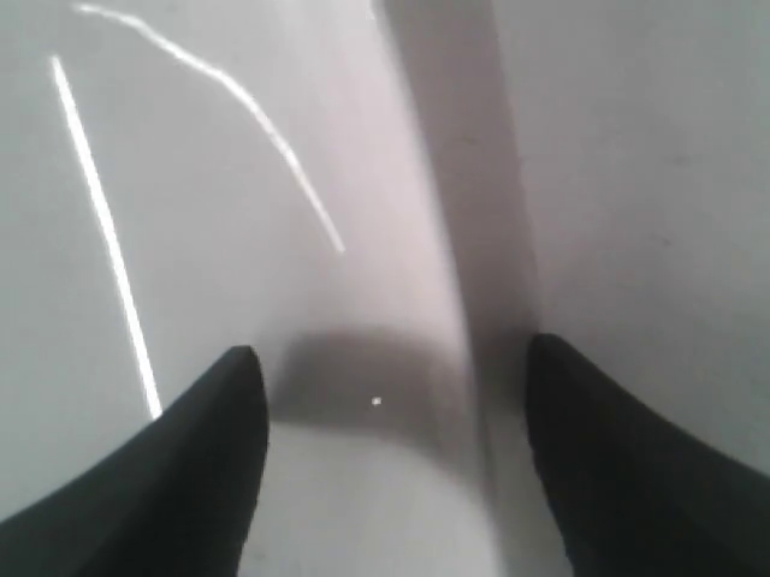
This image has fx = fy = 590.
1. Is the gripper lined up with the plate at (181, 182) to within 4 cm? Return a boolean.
false
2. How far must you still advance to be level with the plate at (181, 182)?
0.014 m or so.
